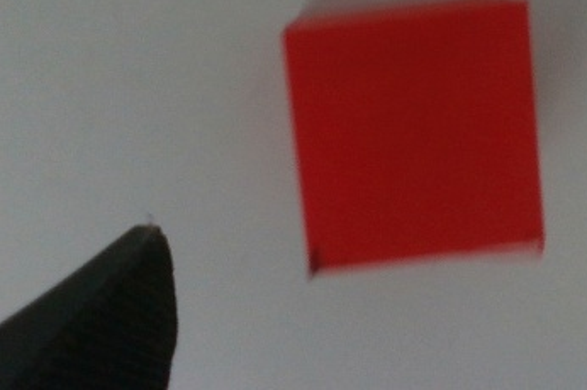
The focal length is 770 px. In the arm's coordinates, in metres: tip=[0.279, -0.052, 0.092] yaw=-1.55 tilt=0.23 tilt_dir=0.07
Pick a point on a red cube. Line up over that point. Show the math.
Red cube: pixel (413, 133)
Going straight down, the gripper lands at: (401, 213)
Gap right in the picture ≈ 0.002 m
Gap up in the picture ≈ 0.017 m
Picture right, in the arm's axes = (cos(yaw), sin(yaw)) = (cos(-1.55), sin(-1.55)) = (0.021, -1.000)
Picture up, in the arm's axes = (-sin(yaw), cos(yaw)) = (1.000, 0.021)
Move = gap right * picture right + gap up * picture up = 0.002 * (0.021, -1.000) + 0.017 * (1.000, 0.021) = (0.017, -0.002) m
New position = tip + move = (0.279, -0.052) + (0.017, -0.002) = (0.296, -0.054) m
Distance to move = sqrt(0.017^2 + (-0.002)^2) = 0.017 m
Lined up to begin with (within 0.02 m)? 0.017 < 0.02, so yes
